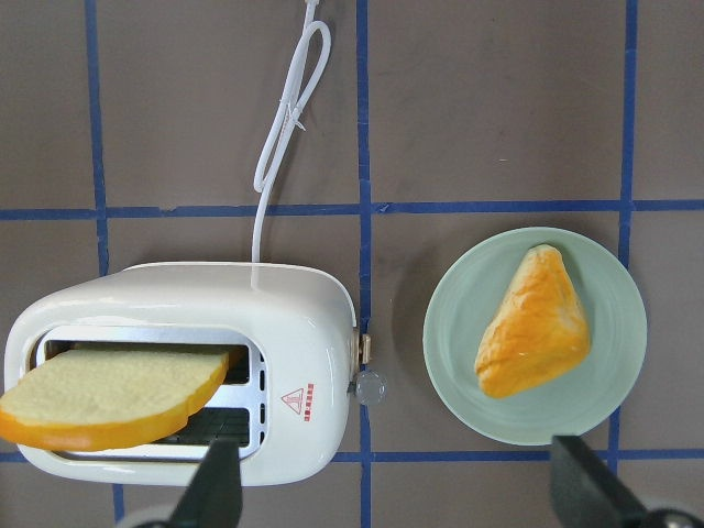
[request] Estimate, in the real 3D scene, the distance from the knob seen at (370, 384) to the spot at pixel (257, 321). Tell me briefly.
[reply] It comes to 3.5 inches.
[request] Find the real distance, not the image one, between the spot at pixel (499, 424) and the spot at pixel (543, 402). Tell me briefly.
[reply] Roughly 1.9 inches.
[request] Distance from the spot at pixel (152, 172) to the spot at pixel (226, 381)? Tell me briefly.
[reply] Estimated: 9.3 inches.
